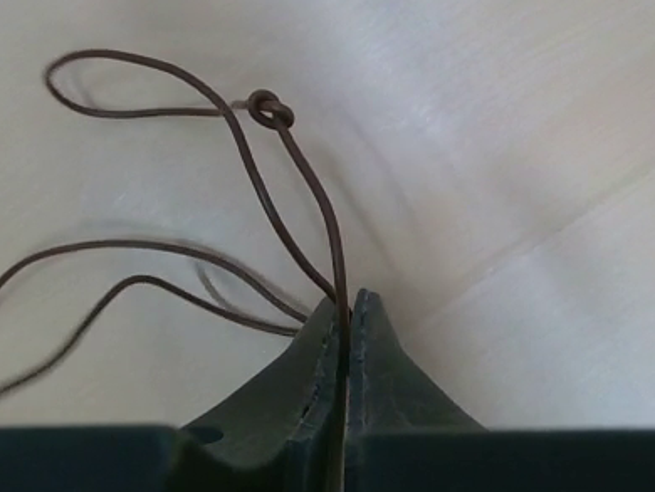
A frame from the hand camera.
Depth of pixel <605, 94> from the viewer?

about 0.149 meters

How much distance lies between pixel <78, 32> and pixel <98, 333>, point to point?

about 0.076 meters

Quick one: depth of pixel <212, 153>?

about 0.166 meters

Depth estimate for pixel <324, 64>, please.

about 0.160 meters

